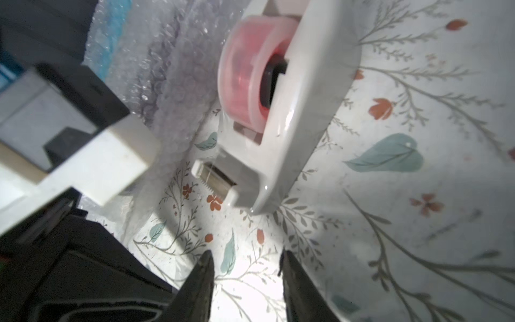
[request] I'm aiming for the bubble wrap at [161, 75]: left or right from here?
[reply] Left!
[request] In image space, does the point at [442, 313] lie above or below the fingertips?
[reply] Below.
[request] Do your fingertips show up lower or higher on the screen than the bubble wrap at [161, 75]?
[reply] Lower.
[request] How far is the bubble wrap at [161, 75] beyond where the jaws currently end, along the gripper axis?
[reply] Roughly 2.8 inches.
